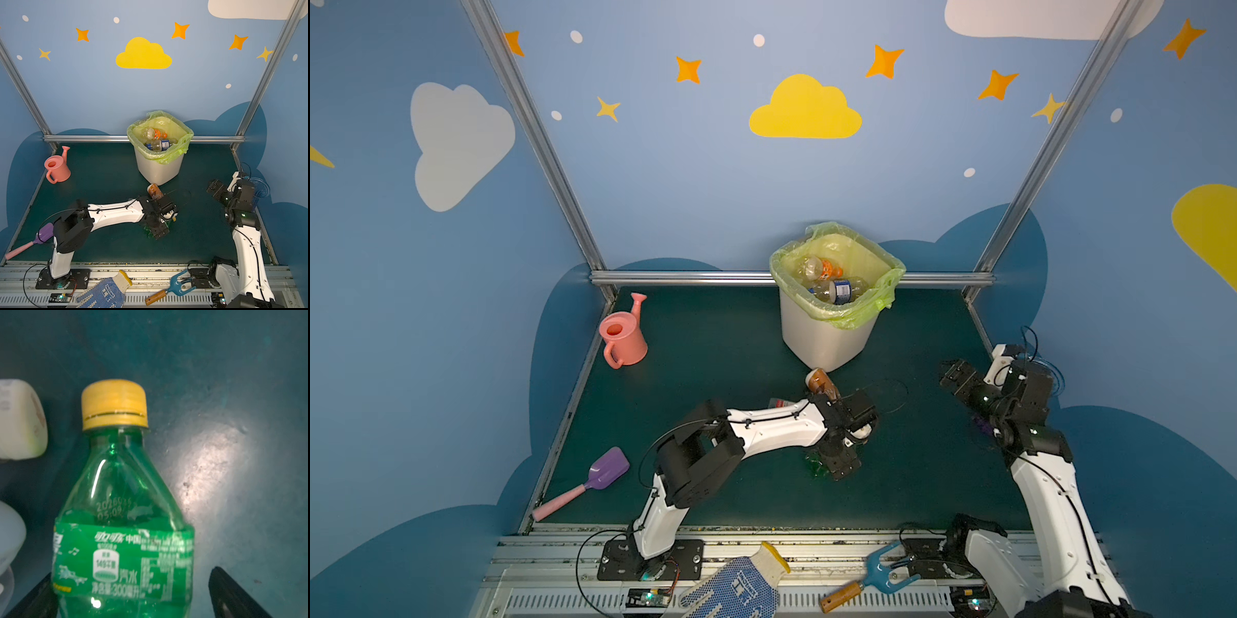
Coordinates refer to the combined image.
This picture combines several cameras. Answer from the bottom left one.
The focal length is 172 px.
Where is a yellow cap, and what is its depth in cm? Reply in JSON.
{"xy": [114, 403], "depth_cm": 7.8}
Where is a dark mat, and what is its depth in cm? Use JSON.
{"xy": [262, 389], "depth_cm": 10.0}
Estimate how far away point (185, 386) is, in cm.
9.9
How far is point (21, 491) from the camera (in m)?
0.103
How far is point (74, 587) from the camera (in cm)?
7.1
